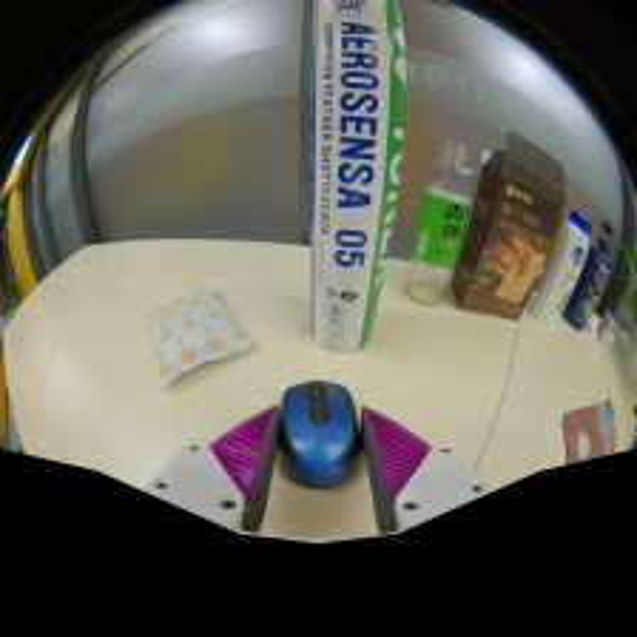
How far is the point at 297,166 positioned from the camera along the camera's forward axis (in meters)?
0.42

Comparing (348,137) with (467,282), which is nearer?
(348,137)

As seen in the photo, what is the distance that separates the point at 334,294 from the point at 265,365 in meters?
0.10

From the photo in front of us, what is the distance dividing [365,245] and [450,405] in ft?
0.54

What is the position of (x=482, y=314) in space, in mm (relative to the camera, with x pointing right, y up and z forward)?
(231, 5, 298)

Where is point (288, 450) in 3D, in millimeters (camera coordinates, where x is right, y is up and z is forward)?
(-19, -82, 137)

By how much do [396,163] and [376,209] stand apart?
0.04m

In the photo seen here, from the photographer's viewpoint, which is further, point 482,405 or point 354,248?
point 482,405

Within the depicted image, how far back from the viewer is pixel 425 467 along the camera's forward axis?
0.08 metres

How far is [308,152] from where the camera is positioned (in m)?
0.34

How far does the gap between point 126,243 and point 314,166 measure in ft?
2.12

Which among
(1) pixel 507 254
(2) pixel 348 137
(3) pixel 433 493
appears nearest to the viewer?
(3) pixel 433 493

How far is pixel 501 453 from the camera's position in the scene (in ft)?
0.50

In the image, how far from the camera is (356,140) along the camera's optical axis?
4.82 inches

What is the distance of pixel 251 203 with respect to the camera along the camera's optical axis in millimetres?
505

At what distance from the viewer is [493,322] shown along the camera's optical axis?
287 millimetres

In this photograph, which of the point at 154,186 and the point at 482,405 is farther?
the point at 154,186

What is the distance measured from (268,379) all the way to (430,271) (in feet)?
0.73

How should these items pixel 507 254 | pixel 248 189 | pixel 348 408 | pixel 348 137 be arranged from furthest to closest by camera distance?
pixel 248 189 > pixel 507 254 > pixel 348 408 > pixel 348 137

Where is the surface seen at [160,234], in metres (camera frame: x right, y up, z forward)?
(-0.477, 0.251, 0.608)

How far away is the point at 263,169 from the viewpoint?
0.44 meters

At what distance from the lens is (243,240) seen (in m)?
0.57

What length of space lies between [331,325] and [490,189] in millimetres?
248
